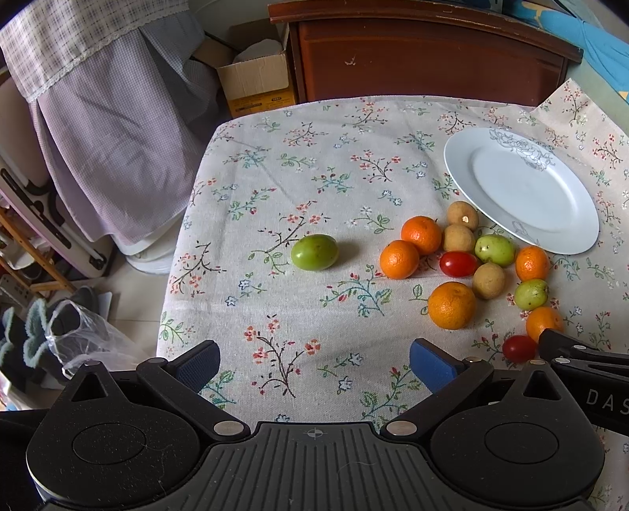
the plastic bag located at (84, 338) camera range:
0.396 meters
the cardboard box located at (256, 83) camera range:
0.454 meters
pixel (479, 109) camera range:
0.366 meters
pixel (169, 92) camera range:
0.393 meters
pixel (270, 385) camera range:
0.175 meters
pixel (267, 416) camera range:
0.162 meters
